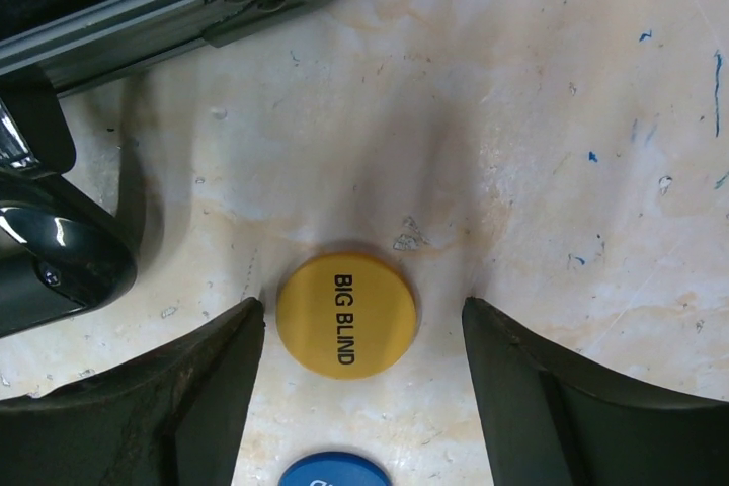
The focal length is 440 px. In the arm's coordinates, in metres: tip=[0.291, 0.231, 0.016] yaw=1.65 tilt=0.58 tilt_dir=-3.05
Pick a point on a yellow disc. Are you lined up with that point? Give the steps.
Yellow disc: at (345, 316)
Spot straight below the gripper: (365, 306)
Error right in the picture ≈ -0.006 m
Error up in the picture ≈ -0.004 m
Picture right, in the arm's axes = (cos(yaw), sin(yaw)) = (cos(1.65), sin(1.65)) = (-0.079, 0.997)
Picture up, in the arm's axes = (-sin(yaw), cos(yaw)) = (-0.997, -0.079)
Move = error right × picture right + error up × picture up = -0.006 × (-0.079, 0.997) + (-0.004) × (-0.997, -0.079) = (0.004, -0.006) m
Target = tip + move = (0.291, 0.231) + (0.004, -0.006) = (0.295, 0.225) m
Length of the move = √(0.004² + (-0.006)²) = 0.007 m
Lined up (within 0.02 m)? 0.007 < 0.02, so yes
